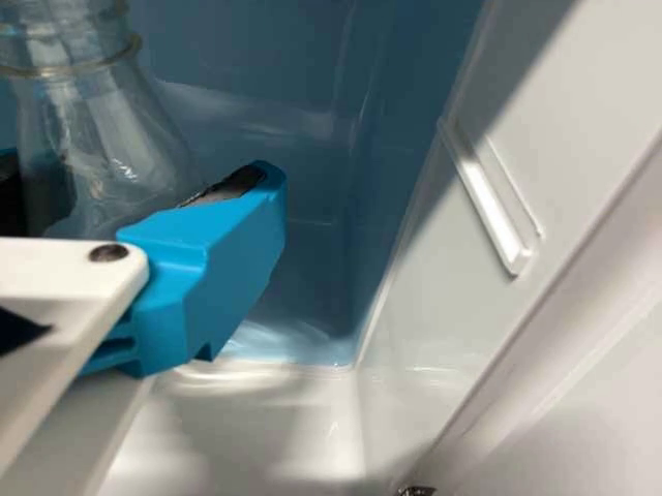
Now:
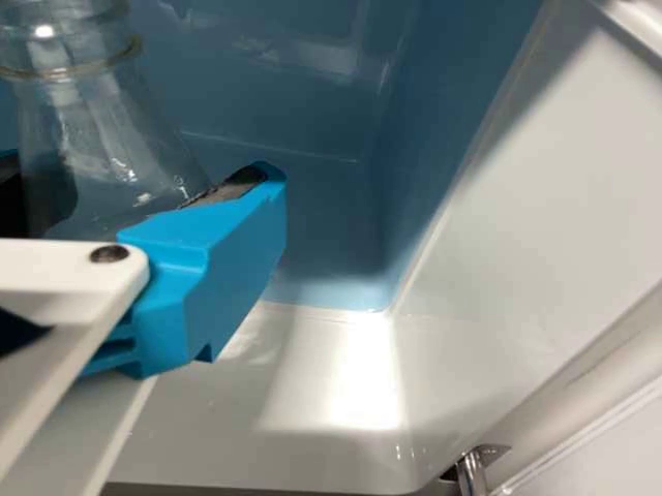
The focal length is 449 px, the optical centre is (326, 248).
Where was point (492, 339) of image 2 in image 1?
[412, 398]
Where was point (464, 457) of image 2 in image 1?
[402, 493]
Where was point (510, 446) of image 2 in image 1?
[435, 488]
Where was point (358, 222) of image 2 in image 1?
[329, 282]
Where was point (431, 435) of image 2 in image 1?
[379, 478]
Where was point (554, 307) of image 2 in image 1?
[441, 377]
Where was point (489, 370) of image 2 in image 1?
[411, 424]
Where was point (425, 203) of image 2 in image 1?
[375, 273]
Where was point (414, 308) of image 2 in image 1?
[369, 364]
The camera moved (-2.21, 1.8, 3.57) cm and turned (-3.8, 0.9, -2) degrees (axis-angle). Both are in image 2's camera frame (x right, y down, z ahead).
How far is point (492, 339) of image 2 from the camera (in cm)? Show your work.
Match in image 1: (412, 398)
Lens distortion: small
Corrected for the turn = (412, 398) rotated by (3.8, -0.9, 2) degrees = (398, 368)
Disparity in x = 398 - 492 = -94 px
Pixels from centre = 398 - 326 = 72 px
Depth = (focal length * move right - pixels from centre * move ahead) / disparity = (449 * (-2.21) - 72 * 3.57) / (-94) = (-992.29 - 257.04) / (-94) = -1249.33 / (-94) = 13.3 cm
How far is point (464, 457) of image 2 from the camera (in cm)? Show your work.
Match in image 1: (402, 493)
Lens distortion: small
Corrected for the turn = (402, 493) rotated by (3.8, -0.9, 2) degrees = (385, 457)
Disparity in x = 385 - 464 = -79 px
Pixels from centre = 385 - 326 = 59 px
Depth = (focal length * move right - pixels from centre * move ahead) / disparity = (449 * (-2.21) - 59 * 3.57) / (-79) = (-992.29 - 210.63) / (-79) = -1202.92 / (-79) = 15.2 cm
